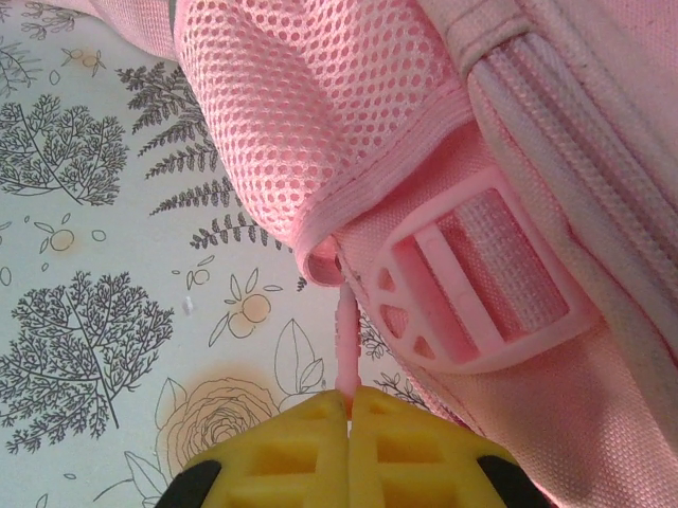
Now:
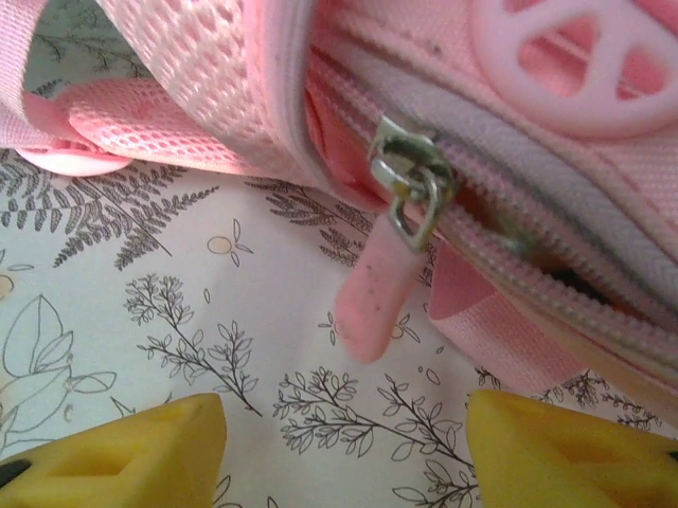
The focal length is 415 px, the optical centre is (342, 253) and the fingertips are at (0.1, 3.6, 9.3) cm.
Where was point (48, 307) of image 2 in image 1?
[299, 332]
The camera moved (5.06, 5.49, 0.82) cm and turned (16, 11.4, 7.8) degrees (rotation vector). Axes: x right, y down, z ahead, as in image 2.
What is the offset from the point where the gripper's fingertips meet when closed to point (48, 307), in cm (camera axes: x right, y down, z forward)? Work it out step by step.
In image 1: (299, 332)
Lens distortion: small
Corrected for the turn = (299, 332) rotated by (-16, -11.4, -7.8) degrees = (225, 481)
Parallax in x = 225 - 48 = 177 px
Pixels from centre = 225 - 342 = -117 px
Depth = (focal length * move right - pixels from centre * move ahead) / parallax = (415 * 5.06 - (-117) * 0.82) / 177 = (2099.9 - (-95.94)) / 177 = 2195.84 / 177 = 12.4 cm
Right of the camera = (x - centre x) * depth / focal length = (48 - 342) * 12.4 / 415 = -8.8 cm
Down from the camera = (y - centre y) * depth / focal length = (307 - 253) * 12.4 / 415 = 1.6 cm
Offset = (right, down, depth) - fingertips = (-8.8, 1.6, 12.4) - (0.1, 3.6, 9.3) = (-8.9, -2.0, 3.1) cm
Would closing now pinch that exact spot? no
